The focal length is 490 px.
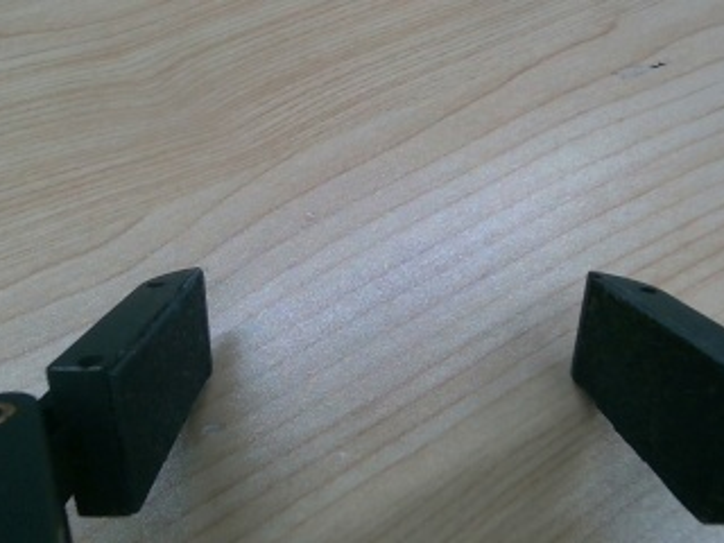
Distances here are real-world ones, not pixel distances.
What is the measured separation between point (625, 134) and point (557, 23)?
0.153 feet

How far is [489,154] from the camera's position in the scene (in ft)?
0.425

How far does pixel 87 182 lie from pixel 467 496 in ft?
0.376

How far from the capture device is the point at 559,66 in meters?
0.145

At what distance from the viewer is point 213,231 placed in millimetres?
117

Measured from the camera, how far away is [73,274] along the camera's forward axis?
0.111 meters

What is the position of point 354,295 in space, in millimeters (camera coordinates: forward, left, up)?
(110, 2, -5)

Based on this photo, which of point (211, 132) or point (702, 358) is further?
point (211, 132)

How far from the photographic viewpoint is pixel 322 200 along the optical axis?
122mm

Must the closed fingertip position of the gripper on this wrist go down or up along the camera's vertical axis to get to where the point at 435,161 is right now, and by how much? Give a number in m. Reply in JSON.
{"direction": "up", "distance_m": 0.036}

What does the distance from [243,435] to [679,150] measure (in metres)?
0.129

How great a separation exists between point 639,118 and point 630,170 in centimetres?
1.8

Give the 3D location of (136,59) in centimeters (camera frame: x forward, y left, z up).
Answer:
(14.0, 6.6, 6.2)

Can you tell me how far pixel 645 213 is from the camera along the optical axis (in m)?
0.123

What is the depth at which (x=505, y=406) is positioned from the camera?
0.099 m

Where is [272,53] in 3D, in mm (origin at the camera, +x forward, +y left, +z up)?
(145, 27, 65)

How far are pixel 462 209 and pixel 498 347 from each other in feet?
0.117

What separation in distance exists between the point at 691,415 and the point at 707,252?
4.9 cm

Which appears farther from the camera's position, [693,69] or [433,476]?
[693,69]

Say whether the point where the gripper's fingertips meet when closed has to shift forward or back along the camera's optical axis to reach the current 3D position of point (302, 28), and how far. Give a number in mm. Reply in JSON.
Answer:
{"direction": "forward", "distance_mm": 36}

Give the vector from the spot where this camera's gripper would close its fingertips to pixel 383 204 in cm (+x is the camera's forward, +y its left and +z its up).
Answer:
(0.8, 0.0, 2.4)

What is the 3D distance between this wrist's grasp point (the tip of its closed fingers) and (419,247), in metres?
0.016

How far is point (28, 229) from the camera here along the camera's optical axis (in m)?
0.115

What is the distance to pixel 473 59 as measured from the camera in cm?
14.6

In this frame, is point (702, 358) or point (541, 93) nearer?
point (702, 358)
